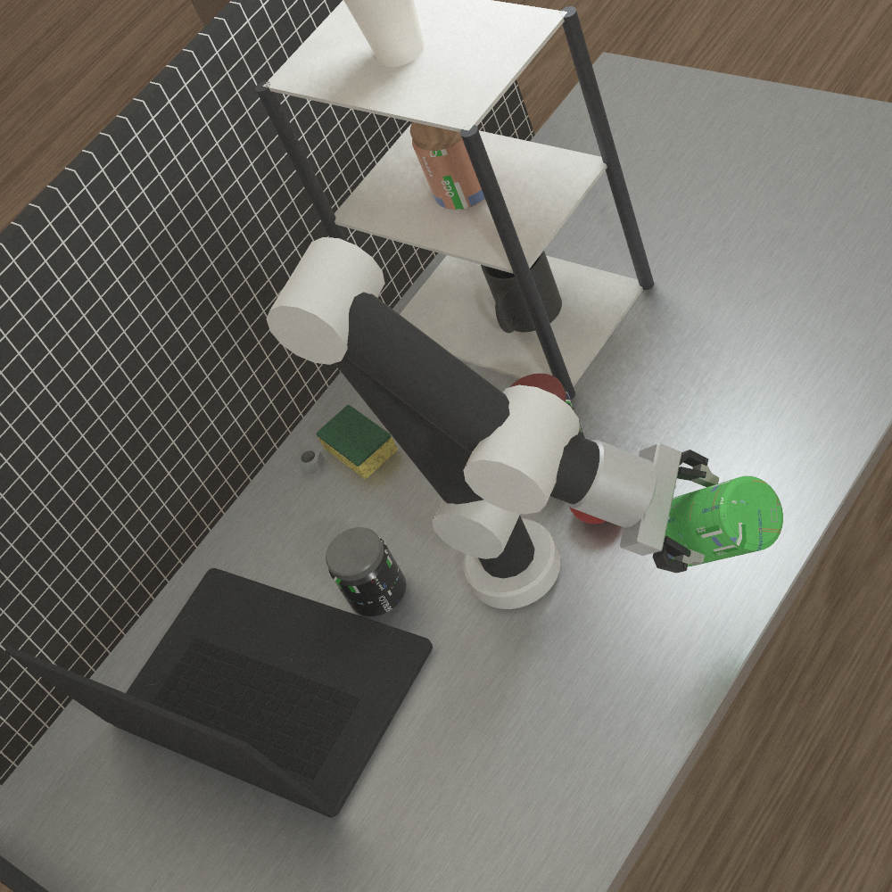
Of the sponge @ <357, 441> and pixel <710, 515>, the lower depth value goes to pixel <710, 515>.
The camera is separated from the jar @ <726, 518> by 149 centimetres.
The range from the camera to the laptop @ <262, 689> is 182 centimetres.
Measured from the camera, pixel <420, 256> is 257 centimetres away.
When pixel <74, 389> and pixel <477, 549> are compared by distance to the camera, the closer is pixel <477, 549>.
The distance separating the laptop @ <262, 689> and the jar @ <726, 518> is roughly 65 centimetres.
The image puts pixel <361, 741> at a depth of 173 centimetres.
